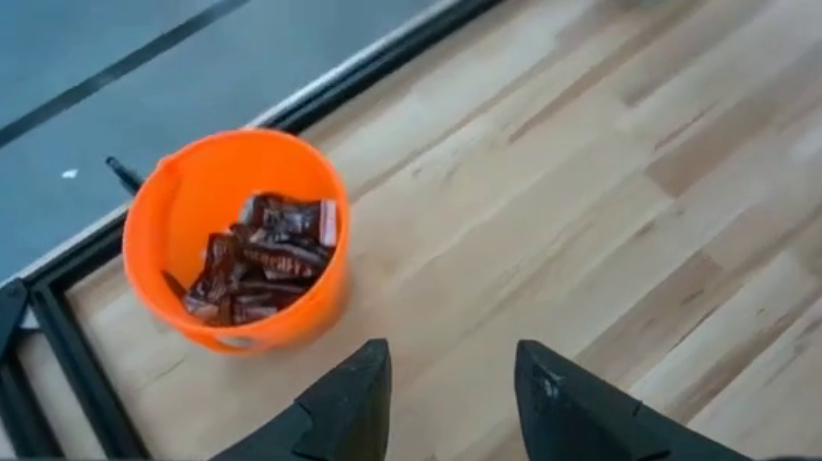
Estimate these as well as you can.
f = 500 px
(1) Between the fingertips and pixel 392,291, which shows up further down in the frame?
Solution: The fingertips
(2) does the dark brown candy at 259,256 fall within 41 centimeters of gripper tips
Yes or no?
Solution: Yes
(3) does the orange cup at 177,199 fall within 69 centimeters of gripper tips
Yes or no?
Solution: Yes
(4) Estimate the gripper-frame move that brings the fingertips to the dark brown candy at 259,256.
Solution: 11.9 centimeters to the left; 4.9 centimeters down; 23.8 centimeters forward
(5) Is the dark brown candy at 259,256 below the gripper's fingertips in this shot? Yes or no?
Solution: No
